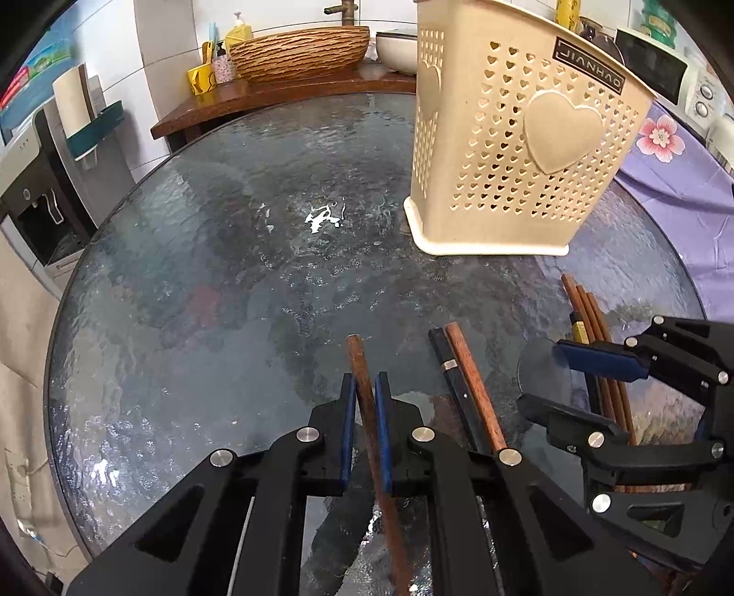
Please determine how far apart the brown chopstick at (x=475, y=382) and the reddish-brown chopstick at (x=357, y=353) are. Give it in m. 0.059 meters
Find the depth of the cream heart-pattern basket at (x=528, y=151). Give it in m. 0.111 meters
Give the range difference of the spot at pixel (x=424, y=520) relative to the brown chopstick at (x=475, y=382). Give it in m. -0.027 meters
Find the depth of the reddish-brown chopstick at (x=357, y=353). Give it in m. 0.134 meters
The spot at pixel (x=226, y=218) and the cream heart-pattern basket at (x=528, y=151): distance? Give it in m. 0.218 meters
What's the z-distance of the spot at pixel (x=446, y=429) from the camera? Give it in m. 0.121 meters
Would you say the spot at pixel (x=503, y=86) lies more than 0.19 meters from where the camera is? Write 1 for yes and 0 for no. 0
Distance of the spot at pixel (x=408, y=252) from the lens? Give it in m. 0.181 meters
